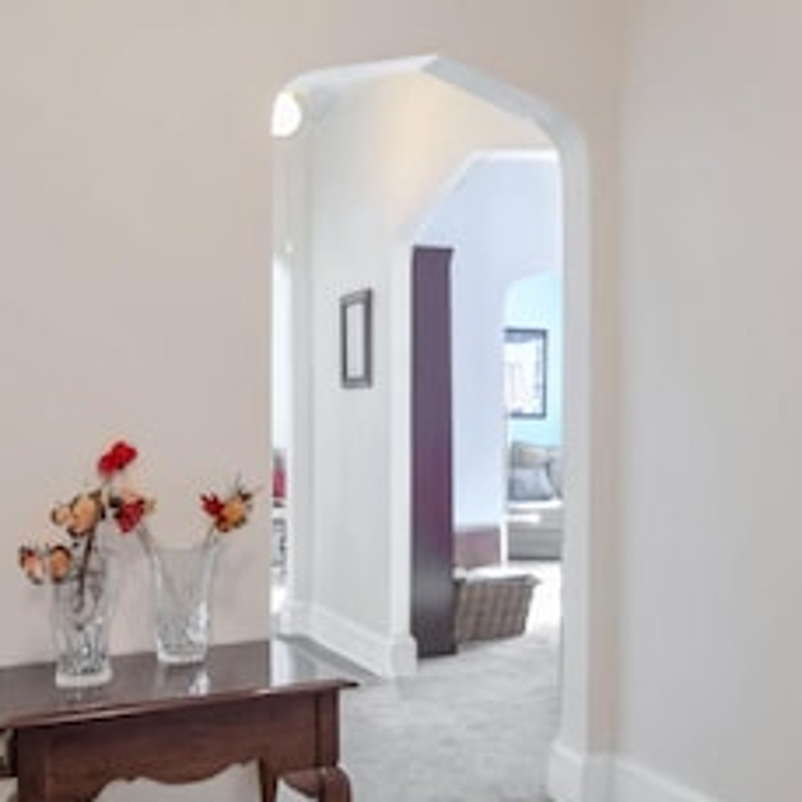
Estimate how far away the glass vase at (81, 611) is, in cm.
222.5
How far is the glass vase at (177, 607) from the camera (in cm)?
232.2
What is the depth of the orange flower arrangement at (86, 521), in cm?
222.9
